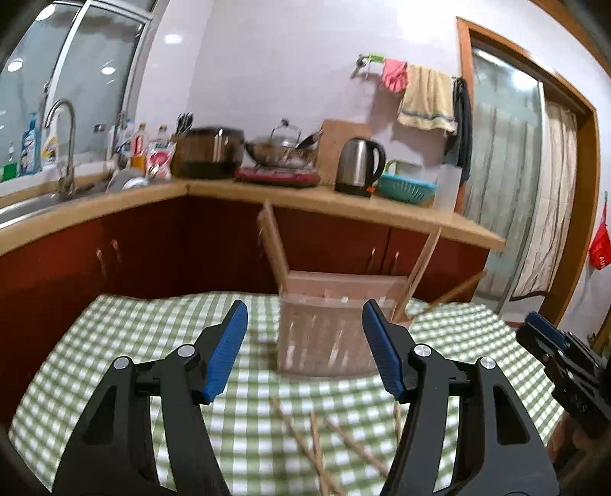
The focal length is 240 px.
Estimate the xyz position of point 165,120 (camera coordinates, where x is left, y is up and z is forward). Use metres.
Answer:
(0.881, 0.788, 1.122)

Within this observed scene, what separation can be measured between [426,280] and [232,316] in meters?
0.73

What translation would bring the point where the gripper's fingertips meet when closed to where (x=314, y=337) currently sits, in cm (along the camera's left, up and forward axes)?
(-1.1, -7.7, 14.5)

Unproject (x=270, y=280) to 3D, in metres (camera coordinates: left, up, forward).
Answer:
(0.127, -0.120, 0.823)

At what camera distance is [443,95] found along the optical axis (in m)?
0.85

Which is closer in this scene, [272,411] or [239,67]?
[272,411]

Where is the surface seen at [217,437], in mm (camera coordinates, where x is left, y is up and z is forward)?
(104, -224, 193)

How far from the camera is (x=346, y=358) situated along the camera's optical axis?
0.29m

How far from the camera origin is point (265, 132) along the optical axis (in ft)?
4.00

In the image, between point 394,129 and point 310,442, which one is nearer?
point 310,442

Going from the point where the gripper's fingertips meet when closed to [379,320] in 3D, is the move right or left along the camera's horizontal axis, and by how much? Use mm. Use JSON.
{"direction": "right", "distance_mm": 33}

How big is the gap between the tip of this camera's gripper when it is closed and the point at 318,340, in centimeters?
17.0

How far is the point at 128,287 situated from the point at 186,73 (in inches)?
56.54

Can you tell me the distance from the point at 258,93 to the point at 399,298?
134.5 centimetres

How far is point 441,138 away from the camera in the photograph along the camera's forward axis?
1.00m

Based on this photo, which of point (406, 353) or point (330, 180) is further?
point (330, 180)

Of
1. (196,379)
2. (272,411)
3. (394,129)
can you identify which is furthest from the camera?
(394,129)

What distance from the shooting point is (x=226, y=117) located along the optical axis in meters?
1.24

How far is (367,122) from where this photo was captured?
1084 millimetres

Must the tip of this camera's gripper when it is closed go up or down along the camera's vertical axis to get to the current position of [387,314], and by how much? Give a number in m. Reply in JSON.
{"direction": "down", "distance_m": 0.048}

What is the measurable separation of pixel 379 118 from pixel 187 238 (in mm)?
1089

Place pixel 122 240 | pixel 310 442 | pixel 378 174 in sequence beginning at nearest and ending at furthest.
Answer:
pixel 310 442 → pixel 122 240 → pixel 378 174

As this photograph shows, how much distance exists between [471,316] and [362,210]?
43.5 centimetres

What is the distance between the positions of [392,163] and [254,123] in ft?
2.66

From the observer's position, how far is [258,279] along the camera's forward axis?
835mm

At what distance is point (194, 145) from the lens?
0.84 m

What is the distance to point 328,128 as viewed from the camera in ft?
3.66
